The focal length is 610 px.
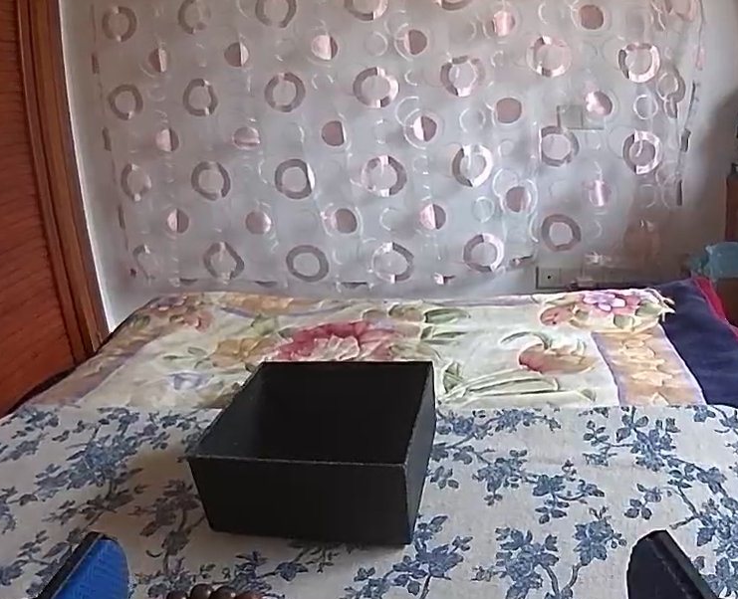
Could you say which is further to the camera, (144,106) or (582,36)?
(144,106)

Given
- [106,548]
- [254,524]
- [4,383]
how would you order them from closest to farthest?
[106,548] → [254,524] → [4,383]

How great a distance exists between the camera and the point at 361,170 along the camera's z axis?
2.18 meters

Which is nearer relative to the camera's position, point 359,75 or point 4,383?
point 4,383

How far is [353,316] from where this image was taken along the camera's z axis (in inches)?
58.40

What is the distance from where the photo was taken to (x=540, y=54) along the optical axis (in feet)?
6.45

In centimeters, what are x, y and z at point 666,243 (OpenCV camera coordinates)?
(109.7, -23.1, 208.5)

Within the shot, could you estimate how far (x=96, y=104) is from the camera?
2.19 m

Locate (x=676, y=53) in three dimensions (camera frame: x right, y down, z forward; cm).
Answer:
(108.2, -91.1, 187.5)

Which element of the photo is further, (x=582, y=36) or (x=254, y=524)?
(x=582, y=36)

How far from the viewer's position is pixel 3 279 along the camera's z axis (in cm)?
117.4

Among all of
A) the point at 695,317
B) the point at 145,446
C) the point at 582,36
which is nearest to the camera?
the point at 145,446

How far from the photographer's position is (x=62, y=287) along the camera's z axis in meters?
1.39

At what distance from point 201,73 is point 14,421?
6.208ft

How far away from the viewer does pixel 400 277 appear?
2287 millimetres

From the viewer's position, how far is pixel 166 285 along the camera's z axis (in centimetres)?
240.2

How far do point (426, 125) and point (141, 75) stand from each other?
3.603 ft

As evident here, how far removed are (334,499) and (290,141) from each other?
199.7cm

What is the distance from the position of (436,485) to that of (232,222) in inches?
80.35

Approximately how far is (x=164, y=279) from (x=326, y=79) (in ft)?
3.32

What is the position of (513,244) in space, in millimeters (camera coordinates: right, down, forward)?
(525, -207, 2199)

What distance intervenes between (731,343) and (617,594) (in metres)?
1.07

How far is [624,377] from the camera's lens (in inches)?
42.63
